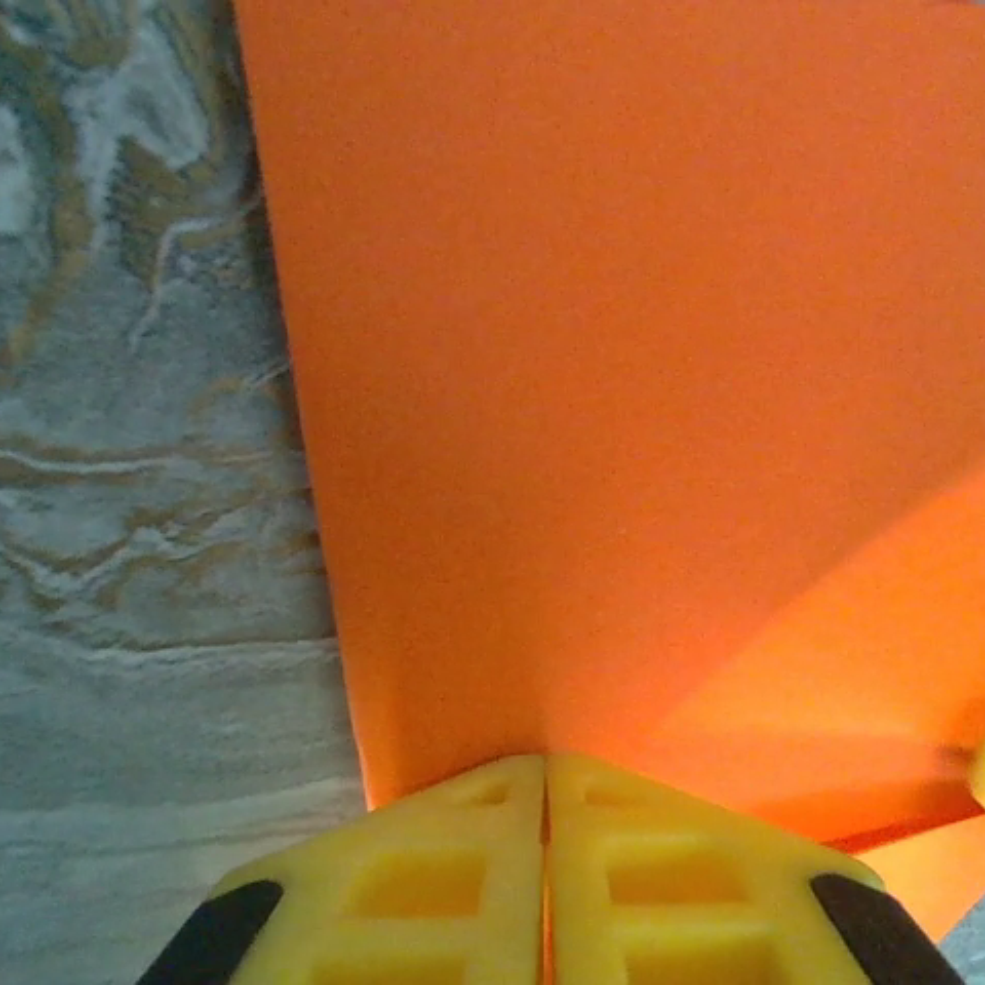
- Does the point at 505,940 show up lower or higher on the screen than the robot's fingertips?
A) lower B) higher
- A
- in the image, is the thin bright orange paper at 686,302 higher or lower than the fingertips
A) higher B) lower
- A
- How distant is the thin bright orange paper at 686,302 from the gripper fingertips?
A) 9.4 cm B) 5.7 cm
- B
